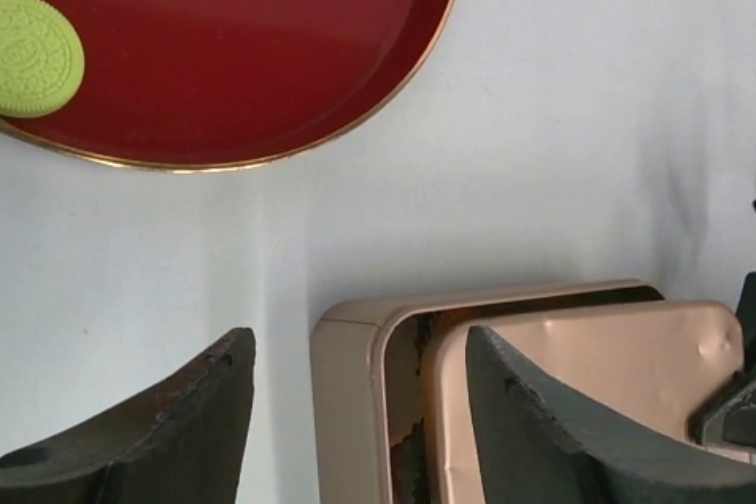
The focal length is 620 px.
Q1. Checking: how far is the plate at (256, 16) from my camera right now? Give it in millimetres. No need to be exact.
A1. about 274 mm

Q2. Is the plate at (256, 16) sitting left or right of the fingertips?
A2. left

